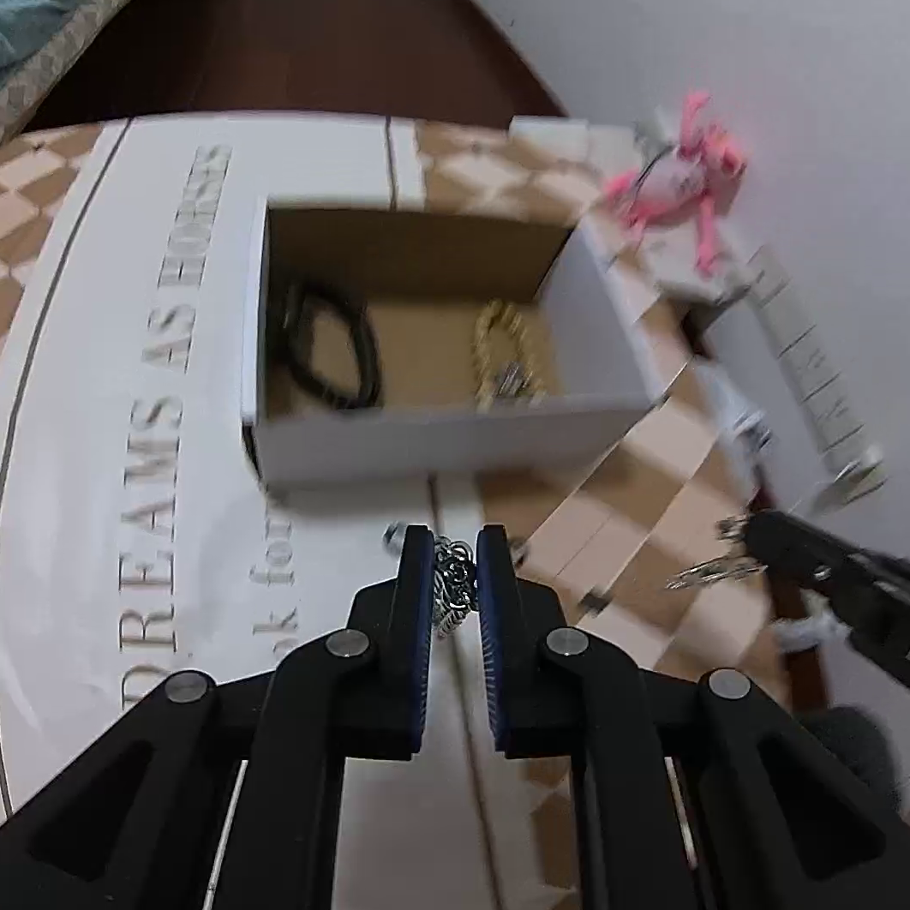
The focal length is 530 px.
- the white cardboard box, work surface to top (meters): 0.069
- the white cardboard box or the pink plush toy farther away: pink plush toy
